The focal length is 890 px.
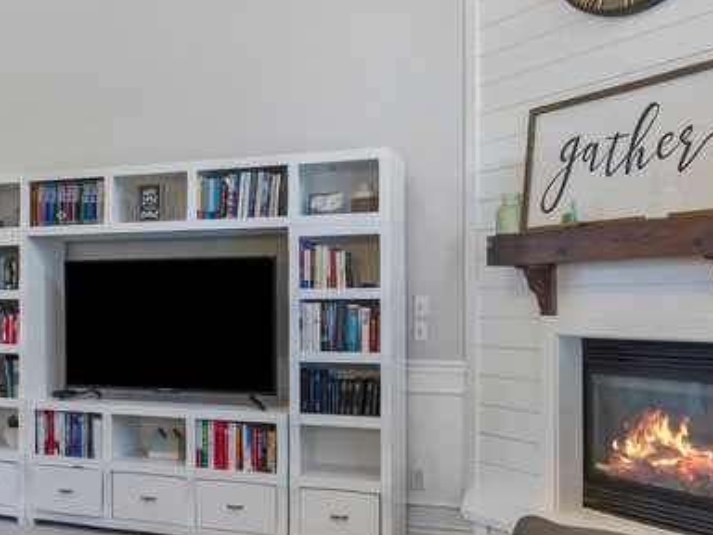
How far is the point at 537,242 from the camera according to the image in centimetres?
357

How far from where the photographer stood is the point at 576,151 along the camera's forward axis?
3.65 meters

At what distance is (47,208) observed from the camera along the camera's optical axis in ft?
14.6

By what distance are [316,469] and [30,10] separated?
2991mm

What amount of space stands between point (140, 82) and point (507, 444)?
2.60m

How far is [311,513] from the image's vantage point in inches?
158

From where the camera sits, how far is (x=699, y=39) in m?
3.31

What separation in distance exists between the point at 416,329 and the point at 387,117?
1.02 m

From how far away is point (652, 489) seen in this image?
3.47 meters

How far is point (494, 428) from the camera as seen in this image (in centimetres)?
399

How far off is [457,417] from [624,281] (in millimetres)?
1154

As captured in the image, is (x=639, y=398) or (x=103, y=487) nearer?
(x=639, y=398)

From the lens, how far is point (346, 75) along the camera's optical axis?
14.7 ft

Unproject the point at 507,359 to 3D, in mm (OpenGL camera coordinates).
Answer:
(595, -388, -3937)

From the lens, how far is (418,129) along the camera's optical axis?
4354 millimetres

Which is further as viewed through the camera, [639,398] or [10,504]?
[10,504]

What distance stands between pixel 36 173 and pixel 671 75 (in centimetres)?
303

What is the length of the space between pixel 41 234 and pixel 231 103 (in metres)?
1.19

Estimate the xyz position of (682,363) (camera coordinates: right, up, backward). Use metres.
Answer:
(1.08, -0.33, -3.37)

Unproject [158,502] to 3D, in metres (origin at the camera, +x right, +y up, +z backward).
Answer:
(-0.96, -1.13, -4.16)
